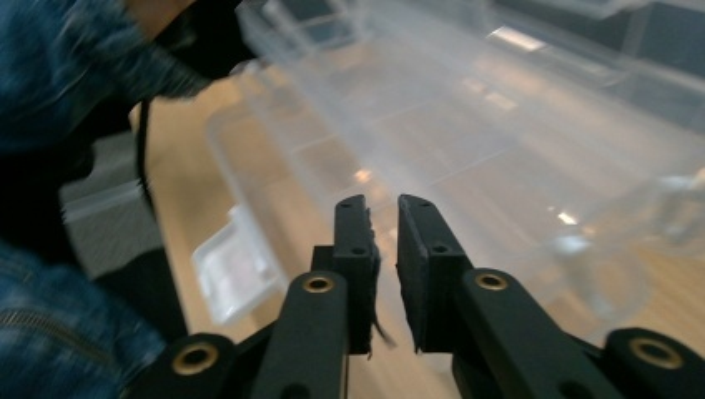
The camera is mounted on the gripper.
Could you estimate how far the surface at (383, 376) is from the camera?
That's 26.5 cm.
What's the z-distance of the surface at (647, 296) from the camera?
It's about 29.5 cm away.
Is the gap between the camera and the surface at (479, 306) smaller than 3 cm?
No
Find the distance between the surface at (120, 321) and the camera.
Close to 34.1 cm.
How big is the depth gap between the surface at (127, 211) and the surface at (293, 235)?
90.7 cm more distance.
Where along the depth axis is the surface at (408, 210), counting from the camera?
That's 9.7 cm.
